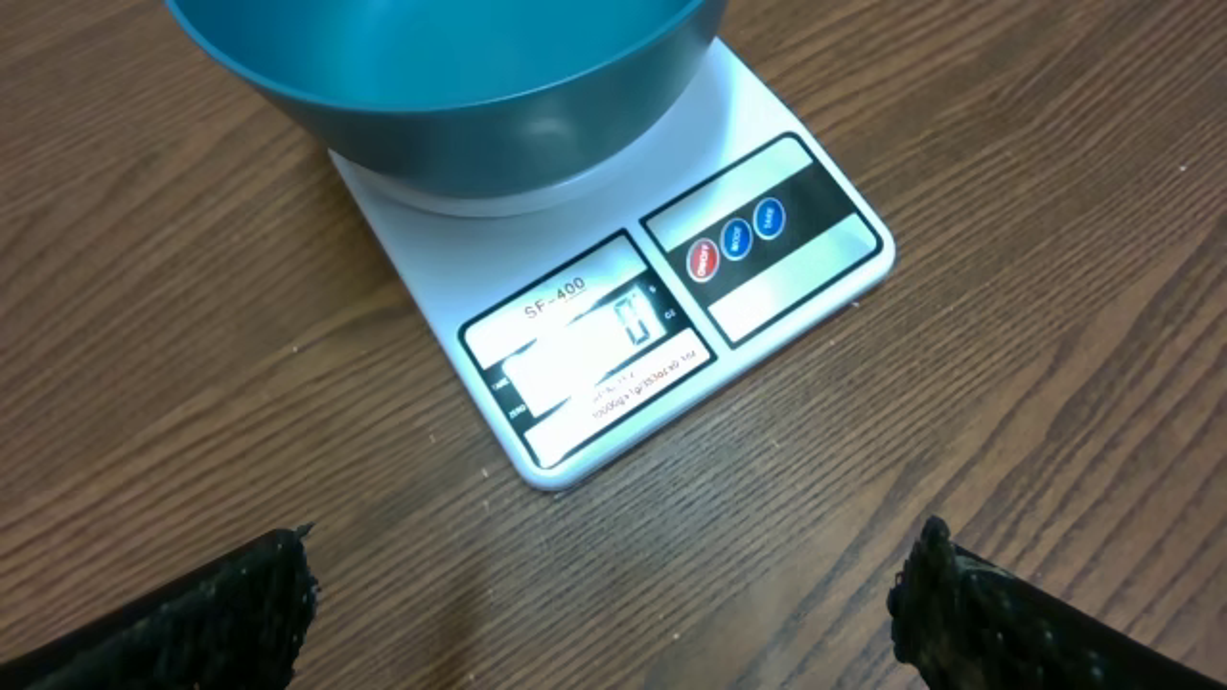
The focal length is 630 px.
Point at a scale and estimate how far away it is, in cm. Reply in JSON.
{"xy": [610, 286], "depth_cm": 21.0}
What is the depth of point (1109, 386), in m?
0.209
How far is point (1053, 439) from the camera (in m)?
0.204
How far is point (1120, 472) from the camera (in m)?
0.199
